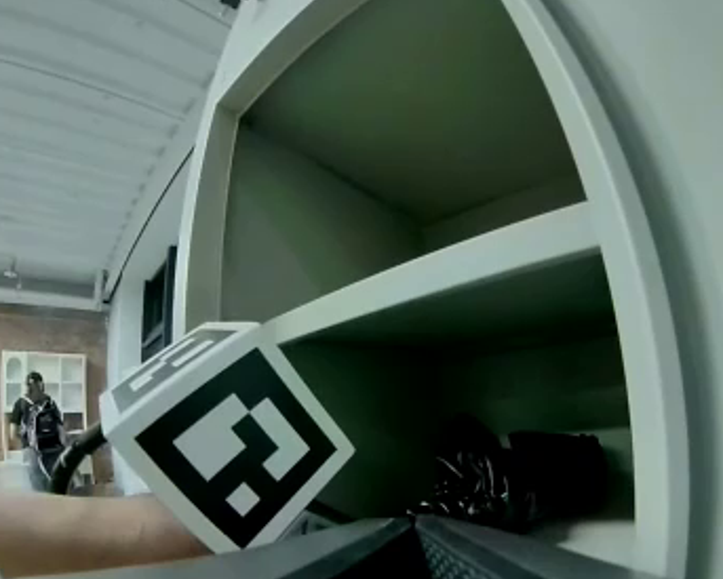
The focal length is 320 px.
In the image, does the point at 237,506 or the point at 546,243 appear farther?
the point at 546,243

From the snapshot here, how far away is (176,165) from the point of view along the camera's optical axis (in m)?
2.066

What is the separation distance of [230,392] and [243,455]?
2.2 centimetres

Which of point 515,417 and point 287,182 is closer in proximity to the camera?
point 287,182

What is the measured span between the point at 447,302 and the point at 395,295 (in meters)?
0.028

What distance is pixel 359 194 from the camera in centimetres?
44.1

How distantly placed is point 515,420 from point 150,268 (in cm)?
366.6

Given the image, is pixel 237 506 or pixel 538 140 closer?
pixel 237 506

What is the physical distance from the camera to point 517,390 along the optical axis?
1.327ft

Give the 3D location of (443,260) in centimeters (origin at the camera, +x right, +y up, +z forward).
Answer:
(3.8, 1.4, 14.6)

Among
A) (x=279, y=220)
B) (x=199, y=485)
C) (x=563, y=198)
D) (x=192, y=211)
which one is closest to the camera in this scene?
(x=199, y=485)

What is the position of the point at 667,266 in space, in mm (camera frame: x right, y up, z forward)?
(62, 8, 49)

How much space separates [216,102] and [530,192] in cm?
42.5

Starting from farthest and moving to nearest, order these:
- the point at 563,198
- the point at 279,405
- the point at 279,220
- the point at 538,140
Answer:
the point at 563,198
the point at 538,140
the point at 279,220
the point at 279,405

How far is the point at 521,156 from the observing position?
389mm

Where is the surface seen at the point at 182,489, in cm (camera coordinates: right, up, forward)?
(-5.9, -5.9, 8.2)

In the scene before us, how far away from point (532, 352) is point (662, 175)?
409 millimetres

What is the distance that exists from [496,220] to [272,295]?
0.371 m

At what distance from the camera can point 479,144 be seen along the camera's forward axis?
369 mm

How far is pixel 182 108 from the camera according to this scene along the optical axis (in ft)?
6.021

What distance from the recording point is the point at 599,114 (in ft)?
0.207

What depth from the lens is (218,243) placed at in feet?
0.807

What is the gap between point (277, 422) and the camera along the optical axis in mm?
106
